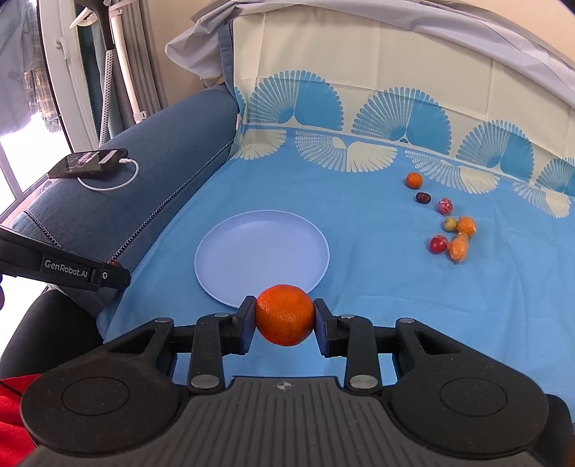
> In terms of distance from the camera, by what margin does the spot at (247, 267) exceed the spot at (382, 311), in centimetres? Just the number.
6.7
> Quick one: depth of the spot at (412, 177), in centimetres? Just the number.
53.6
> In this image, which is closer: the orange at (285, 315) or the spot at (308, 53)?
orange at (285, 315)
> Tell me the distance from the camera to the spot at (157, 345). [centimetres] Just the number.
7.3
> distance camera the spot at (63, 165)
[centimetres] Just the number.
35.3
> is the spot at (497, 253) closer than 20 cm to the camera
No
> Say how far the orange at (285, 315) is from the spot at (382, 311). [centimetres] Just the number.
25.6
